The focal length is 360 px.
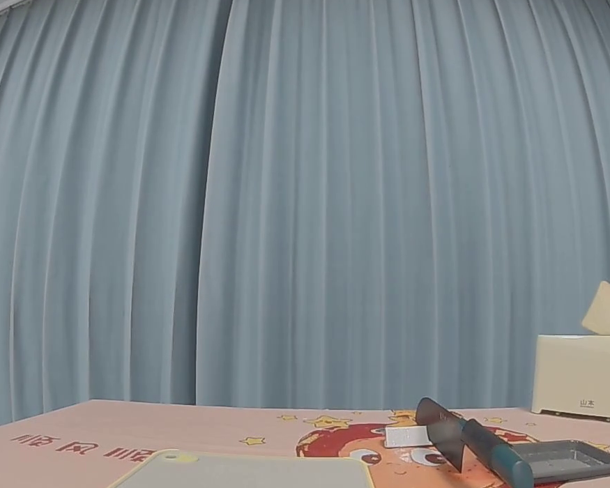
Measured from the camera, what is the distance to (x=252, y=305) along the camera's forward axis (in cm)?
119.1

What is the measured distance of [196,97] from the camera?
1.392 meters

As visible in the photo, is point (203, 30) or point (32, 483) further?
point (203, 30)

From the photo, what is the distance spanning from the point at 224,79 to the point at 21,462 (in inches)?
55.65

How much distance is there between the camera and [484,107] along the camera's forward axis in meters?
1.354

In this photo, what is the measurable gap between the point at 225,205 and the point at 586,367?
3.749 feet

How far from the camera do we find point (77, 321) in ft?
4.036

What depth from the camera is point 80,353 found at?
1.197m

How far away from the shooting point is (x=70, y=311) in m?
1.247

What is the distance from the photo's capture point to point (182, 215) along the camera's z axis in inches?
49.52

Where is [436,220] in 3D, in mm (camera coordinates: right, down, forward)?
(454, -92, 1242)

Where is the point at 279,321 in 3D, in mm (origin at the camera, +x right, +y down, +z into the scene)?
(-87, 260, 1198)

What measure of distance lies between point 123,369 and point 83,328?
0.245 meters

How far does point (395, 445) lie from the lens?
0.416 m

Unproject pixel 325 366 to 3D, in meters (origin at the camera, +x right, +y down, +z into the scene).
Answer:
(0.067, 0.395, 1.127)

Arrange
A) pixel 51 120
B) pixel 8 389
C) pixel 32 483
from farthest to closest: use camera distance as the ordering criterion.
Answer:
pixel 51 120, pixel 8 389, pixel 32 483

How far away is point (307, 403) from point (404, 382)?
1.103 feet

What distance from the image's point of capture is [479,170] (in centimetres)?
128.9

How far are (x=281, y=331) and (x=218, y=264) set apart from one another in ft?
1.027

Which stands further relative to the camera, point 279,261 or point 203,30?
point 203,30

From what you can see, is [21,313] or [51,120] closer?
[21,313]

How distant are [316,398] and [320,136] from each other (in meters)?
0.912

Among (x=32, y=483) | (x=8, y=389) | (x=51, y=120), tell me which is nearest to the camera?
(x=32, y=483)
